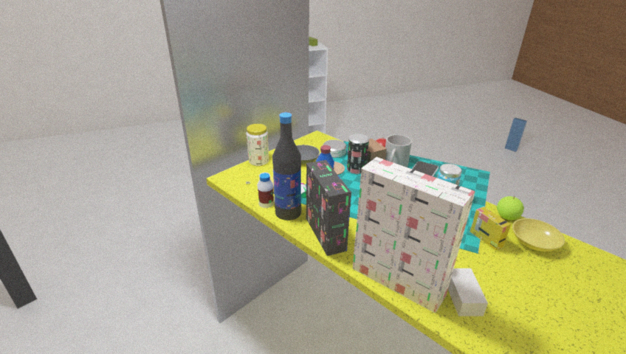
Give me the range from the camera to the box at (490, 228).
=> About 0.987 m from the camera.
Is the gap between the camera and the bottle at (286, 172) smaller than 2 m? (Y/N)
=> Y
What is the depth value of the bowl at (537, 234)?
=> The bowl at (537, 234) sits about 1.043 m away.
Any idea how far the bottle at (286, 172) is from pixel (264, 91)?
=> 0.498 m
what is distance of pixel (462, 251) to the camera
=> Roughly 0.989 m from the viewpoint.
